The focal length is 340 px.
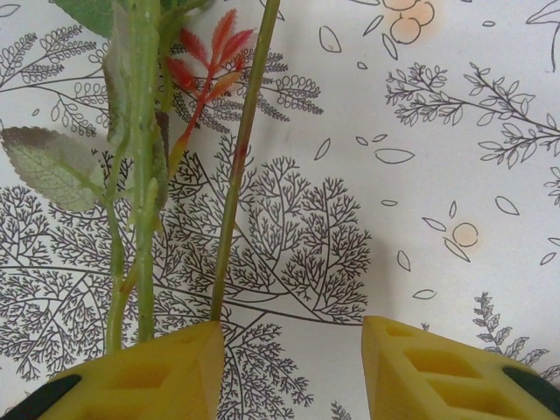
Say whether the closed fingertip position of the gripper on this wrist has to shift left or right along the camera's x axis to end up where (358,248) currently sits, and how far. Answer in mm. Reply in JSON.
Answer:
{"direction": "right", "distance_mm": 21}

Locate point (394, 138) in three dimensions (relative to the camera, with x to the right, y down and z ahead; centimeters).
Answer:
(3.3, -2.1, 10.1)

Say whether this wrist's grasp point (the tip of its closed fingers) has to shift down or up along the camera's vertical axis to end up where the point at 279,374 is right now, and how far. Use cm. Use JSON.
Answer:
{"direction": "down", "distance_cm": 1.9}

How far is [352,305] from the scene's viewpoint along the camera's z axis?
4.20 inches

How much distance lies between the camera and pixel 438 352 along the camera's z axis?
0.07m

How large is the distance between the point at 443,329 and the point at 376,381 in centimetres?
4.0

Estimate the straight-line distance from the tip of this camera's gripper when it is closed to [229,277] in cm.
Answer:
2.8

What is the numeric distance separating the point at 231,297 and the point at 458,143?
0.276 feet

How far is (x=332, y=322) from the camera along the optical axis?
4.24 inches

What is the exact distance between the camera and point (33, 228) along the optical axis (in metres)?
0.12

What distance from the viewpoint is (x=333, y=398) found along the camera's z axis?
0.11 meters

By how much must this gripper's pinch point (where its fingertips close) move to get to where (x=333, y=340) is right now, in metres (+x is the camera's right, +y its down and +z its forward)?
(0.014, 0.007, 0.015)

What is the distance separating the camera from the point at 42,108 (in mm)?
111

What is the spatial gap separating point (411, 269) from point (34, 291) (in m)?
0.13

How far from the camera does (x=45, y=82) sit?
0.361 feet

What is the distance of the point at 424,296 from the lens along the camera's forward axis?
0.10 metres

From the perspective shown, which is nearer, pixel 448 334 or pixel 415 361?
pixel 415 361

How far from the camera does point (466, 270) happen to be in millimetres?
102

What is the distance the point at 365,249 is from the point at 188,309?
0.06 meters

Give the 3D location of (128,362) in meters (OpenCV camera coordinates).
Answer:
(-0.033, 0.032, 0.071)

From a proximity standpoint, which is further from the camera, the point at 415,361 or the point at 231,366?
the point at 231,366

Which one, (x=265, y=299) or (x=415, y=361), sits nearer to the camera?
(x=415, y=361)

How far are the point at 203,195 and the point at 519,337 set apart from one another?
0.349 ft

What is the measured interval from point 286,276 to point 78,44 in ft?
0.33

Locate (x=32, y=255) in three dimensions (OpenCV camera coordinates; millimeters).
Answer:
(-86, 15, 116)
